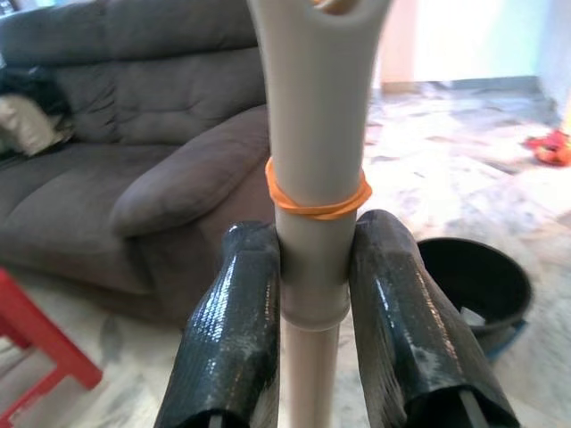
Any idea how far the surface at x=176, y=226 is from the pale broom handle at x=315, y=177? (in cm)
80.2

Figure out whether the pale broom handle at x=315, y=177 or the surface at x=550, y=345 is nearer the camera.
pale broom handle at x=315, y=177

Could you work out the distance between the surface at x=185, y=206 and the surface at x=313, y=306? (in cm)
74.6

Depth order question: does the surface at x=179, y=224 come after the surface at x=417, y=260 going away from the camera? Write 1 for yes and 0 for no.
1

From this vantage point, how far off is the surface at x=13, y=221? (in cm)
109.1

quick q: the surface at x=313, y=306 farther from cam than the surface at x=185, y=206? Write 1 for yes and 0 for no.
0

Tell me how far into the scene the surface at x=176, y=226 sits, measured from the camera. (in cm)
83.2

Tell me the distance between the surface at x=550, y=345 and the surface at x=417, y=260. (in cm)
113.0

